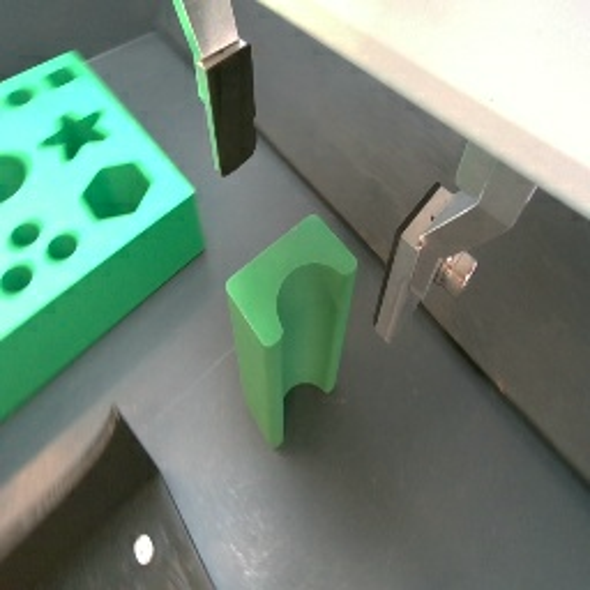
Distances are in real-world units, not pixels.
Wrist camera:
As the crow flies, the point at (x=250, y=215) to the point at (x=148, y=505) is 20.0cm.
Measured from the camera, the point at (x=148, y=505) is 21.6cm away.
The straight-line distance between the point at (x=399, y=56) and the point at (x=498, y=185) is 3.4cm.
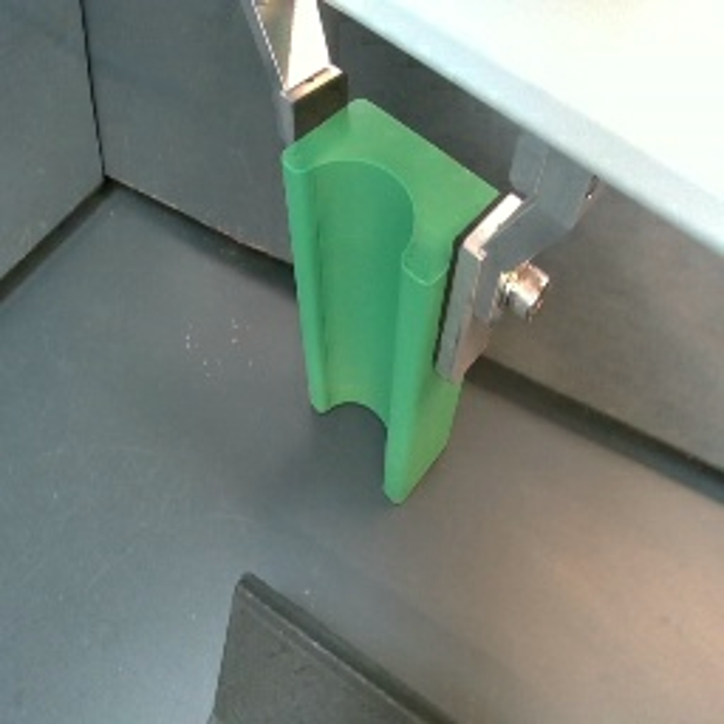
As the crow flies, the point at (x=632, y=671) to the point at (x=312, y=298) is 15.6cm.
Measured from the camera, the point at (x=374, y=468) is 19.8cm away.
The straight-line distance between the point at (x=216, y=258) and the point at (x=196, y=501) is 11.5cm.
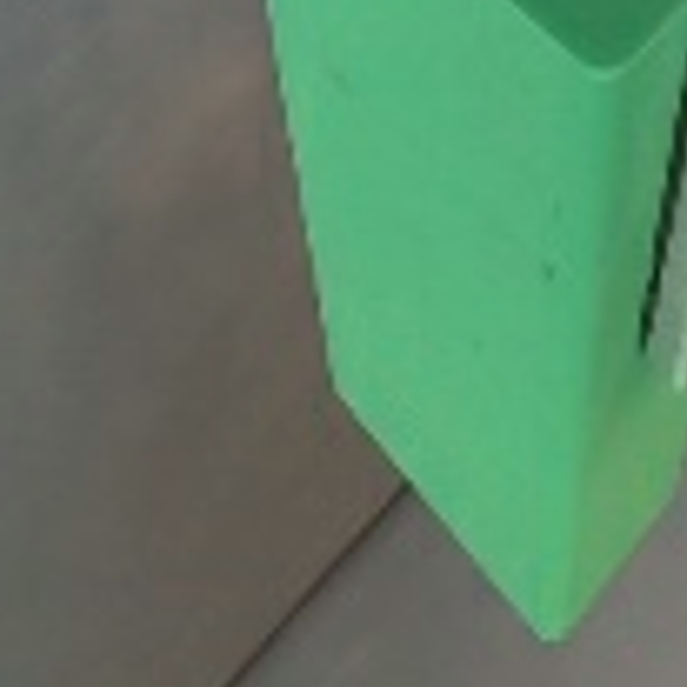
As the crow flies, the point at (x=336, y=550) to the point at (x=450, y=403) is 26.2cm.
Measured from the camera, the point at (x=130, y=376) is 39.3cm away.
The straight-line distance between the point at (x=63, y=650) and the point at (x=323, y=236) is 24.2cm.
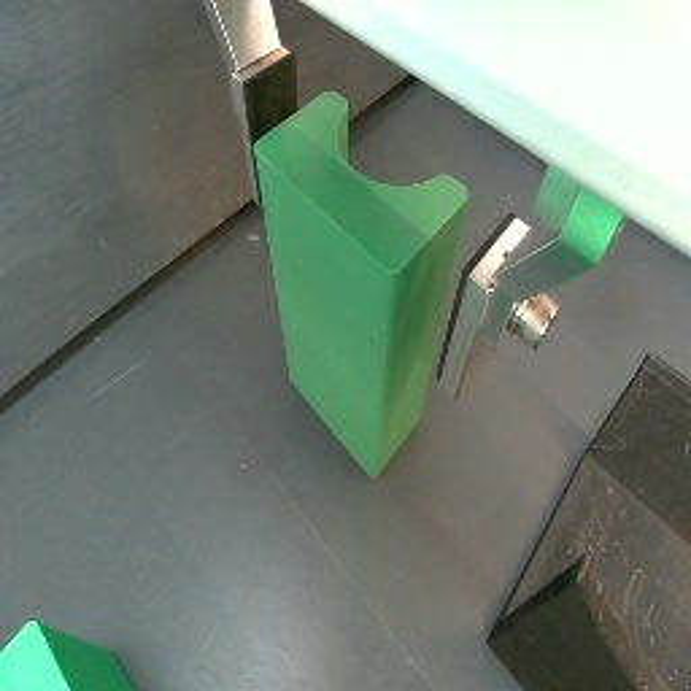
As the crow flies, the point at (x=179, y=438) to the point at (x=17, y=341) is 8.8cm.
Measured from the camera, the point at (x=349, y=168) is 12.6cm away.
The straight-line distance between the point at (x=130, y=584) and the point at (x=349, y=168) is 14.9cm.
